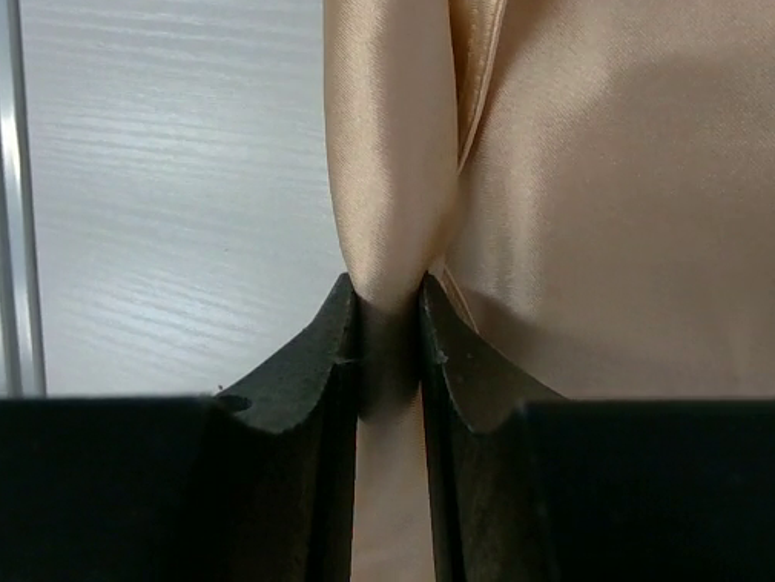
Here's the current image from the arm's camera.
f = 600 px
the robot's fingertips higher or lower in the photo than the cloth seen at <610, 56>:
lower
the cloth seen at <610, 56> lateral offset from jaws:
5 cm right
